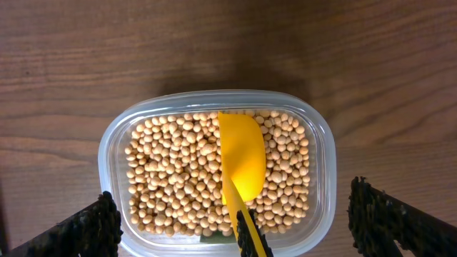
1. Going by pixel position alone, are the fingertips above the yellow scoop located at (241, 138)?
No.
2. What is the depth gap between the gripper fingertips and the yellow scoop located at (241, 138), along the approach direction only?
In the gripper's forward direction, the gap from the tips to the yellow scoop located at (241, 138) measures 2.5 inches.
